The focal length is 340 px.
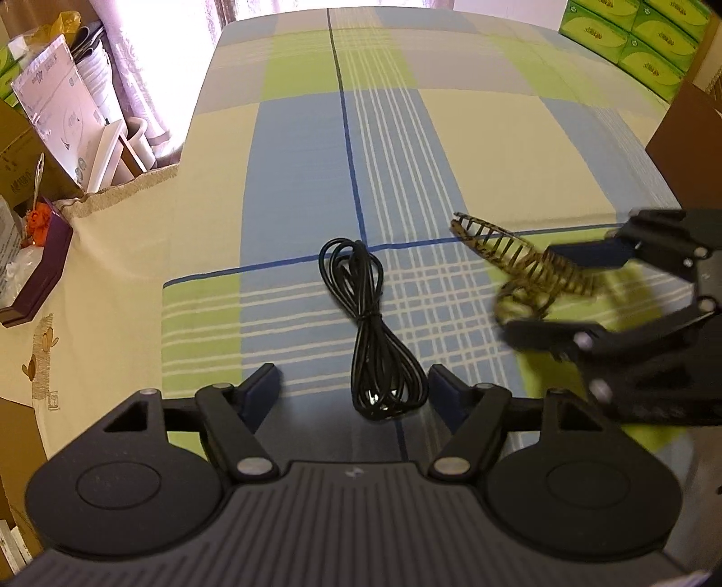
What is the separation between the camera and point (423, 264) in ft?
0.605

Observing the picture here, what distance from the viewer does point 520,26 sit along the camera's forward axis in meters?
0.378

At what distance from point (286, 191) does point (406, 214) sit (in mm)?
77

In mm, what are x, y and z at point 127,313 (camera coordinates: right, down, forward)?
(-360, 36, 443)

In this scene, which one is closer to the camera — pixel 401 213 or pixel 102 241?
pixel 401 213

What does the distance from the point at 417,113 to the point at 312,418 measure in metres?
0.235

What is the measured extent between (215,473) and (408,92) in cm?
30.0

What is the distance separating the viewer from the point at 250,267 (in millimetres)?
182

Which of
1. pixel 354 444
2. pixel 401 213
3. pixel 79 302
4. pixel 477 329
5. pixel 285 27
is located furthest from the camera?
pixel 79 302

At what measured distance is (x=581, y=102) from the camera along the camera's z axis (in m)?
0.279

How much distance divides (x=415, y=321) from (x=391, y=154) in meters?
0.122

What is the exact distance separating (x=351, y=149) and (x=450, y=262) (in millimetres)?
107

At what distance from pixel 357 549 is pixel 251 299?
14.9 centimetres

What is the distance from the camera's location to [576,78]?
0.307m

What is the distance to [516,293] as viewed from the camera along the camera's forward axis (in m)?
0.176

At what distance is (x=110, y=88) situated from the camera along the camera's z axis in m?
0.745

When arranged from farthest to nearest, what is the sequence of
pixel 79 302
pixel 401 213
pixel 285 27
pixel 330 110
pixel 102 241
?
pixel 102 241 → pixel 79 302 → pixel 285 27 → pixel 330 110 → pixel 401 213

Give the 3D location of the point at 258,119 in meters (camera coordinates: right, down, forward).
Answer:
(-0.078, -0.137, 0.238)

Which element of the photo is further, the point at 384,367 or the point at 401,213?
the point at 401,213

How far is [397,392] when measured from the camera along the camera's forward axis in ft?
0.467

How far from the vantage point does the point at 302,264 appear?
0.184 metres

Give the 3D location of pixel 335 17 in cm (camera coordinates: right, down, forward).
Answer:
(-2.7, -36.8, 34.3)

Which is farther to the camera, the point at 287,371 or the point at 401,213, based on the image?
the point at 401,213
